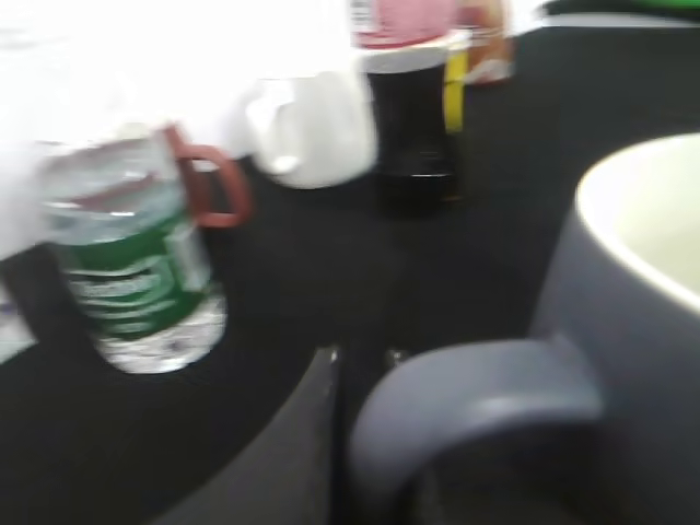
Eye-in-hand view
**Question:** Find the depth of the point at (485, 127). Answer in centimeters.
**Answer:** Its depth is about 47.1 centimeters.

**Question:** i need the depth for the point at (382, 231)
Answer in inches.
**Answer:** Roughly 13.4 inches.

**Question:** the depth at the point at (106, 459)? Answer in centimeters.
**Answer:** Close to 21.9 centimeters.

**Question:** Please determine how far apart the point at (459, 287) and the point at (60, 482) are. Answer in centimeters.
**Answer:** I'd say 19.7 centimeters.

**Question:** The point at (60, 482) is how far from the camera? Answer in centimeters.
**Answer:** Approximately 21.2 centimeters.

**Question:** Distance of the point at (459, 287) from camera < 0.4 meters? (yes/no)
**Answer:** yes

